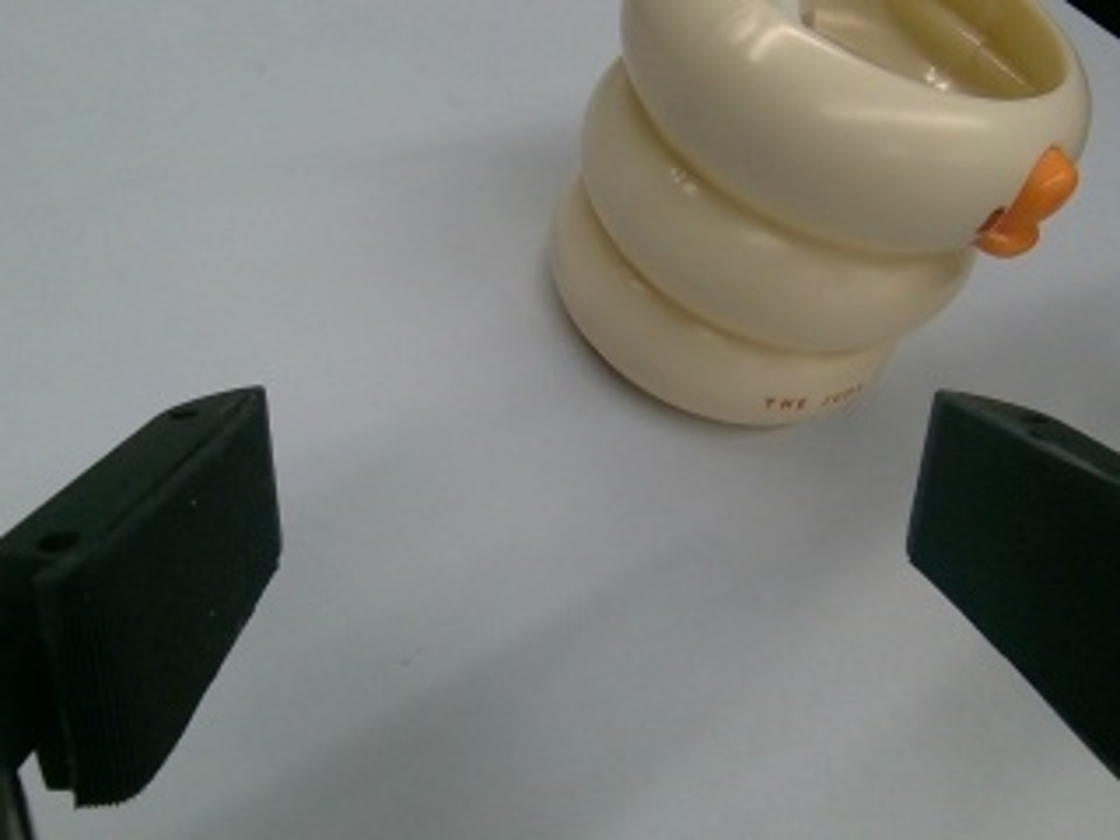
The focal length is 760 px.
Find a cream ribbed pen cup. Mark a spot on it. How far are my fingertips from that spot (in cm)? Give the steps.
Where the fingertips would meet: pixel (613, 434), depth ≈ 11.2 cm
Cream ribbed pen cup: pixel (831, 141), depth ≈ 13.6 cm
Ahead = object depth - fingertip depth = 13.6 - 11.2 = 2.4 cm
Right of the fingertips ≈ 4.1 cm
Down from the fingertips ≈ -5.2 cm
Straight-line distance = sqrt(ahead^2 + right^2 + down^2) = sqrt(2.4^2 + 4.1^2 + (-5.2)^2) = 7.0 cm
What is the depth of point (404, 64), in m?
0.267
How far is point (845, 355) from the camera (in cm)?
18.7
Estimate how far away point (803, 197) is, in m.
0.144
